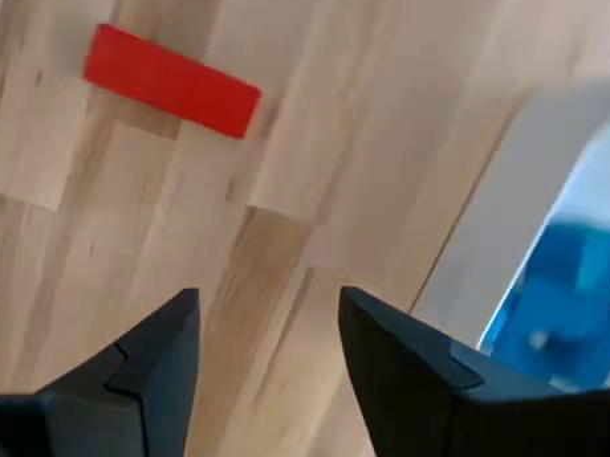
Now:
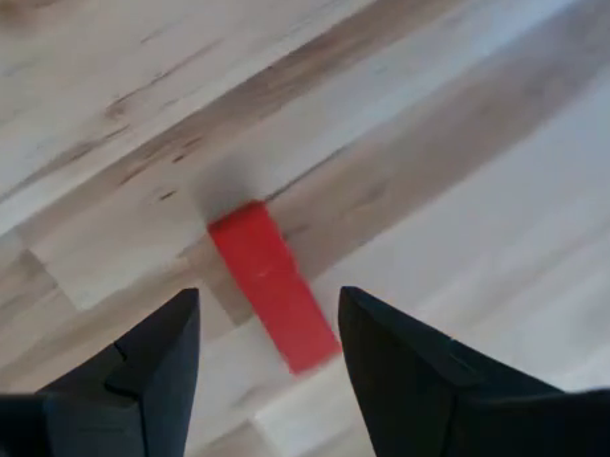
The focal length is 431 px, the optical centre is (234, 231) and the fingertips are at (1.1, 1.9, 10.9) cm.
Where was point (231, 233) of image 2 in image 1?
[101, 60]
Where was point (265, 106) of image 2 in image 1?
out of view
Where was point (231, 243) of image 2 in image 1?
[109, 69]
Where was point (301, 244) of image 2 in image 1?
[169, 35]
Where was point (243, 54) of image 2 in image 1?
out of view
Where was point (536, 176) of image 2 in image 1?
out of view
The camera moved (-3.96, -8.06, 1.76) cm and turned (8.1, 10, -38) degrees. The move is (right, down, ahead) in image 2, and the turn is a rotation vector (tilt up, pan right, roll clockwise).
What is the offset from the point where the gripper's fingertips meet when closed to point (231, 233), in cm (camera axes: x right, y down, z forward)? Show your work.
Match in image 1: (101, 60)
Lens distortion: small
With the camera's turn undone = (101, 60) rotated by (-8.1, -10, 38) degrees = (146, 50)
Parallax in y = 50 - 233 = -183 px
Pixels from centre = 50 - 231 = -181 px
Depth = (focal length * move down - pixels from centre * move ahead) / parallax = (431 * (-8.06) - (-181) * 1.76) / (-183) = (-3473.86 - (-318.56)) / (-183) = -3155.3 / (-183) = 17.2 cm
Right of the camera = (x - centre x) * depth / focal length = (231 - 234) * 17.2 / 431 = -0.1 cm
Down from the camera = (y - centre y) * depth / focal length = (233 - 231) * 17.2 / 431 = 0.1 cm
Offset = (right, down, depth) - fingertips = (-0.1, 0.1, 17.2) - (1.1, 1.9, 10.9) = (-1.2, -1.8, 6.3) cm
Would the fingertips close on that exact spot? no
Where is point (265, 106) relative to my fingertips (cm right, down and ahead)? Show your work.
Match in image 1: out of view, so can't triangulate
Estimated depth: about 17.3 cm
Right of the camera = (x - centre x) * depth / focal length = (265 - 234) * 17.3 / 431 = 1.2 cm
Down from the camera = (y - centre y) * depth / focal length = (106 - 231) * 17.3 / 431 = -5.0 cm
Offset = (right, down, depth) - fingertips = (1.2, -5.0, 17.3) - (1.1, 1.9, 10.9) = (0.1, -6.9, 6.4) cm
Would the fingertips close on that exact spot? no
